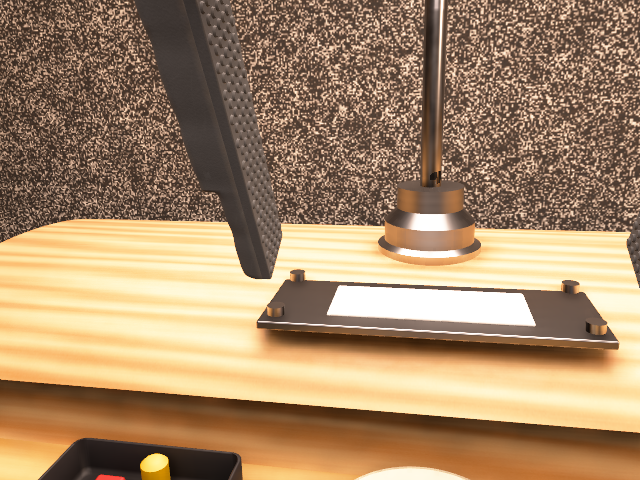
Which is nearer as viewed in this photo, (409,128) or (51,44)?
(409,128)

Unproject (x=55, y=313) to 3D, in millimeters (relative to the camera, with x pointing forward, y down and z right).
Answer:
(577, 74, -268)

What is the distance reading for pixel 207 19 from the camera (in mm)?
146

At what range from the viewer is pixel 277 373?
49.5cm

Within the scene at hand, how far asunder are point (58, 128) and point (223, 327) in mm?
1191

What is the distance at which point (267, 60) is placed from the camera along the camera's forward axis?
4.432 feet

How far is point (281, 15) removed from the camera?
4.319ft

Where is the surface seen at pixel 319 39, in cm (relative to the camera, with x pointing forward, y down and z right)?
(131.6, -46.4, -0.1)

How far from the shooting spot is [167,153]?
146.3cm

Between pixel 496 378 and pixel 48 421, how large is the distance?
435 mm

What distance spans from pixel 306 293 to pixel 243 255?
362 mm

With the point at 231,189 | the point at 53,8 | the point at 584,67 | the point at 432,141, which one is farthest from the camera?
the point at 53,8

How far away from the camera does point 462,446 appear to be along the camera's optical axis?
0.514 meters

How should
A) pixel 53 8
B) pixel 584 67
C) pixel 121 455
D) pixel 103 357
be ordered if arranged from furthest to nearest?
pixel 53 8 → pixel 584 67 → pixel 103 357 → pixel 121 455

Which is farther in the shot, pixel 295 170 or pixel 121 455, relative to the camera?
pixel 295 170

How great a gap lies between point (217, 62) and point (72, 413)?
0.531 m

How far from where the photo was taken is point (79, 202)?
1549 mm

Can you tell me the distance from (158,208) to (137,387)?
1.060 metres

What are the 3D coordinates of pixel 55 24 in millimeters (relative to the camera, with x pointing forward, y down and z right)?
(1421, -538, -660)

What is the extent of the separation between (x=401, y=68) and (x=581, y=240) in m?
0.732

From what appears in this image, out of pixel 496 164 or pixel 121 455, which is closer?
pixel 121 455

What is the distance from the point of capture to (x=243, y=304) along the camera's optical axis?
567mm

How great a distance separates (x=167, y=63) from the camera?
15.3 cm
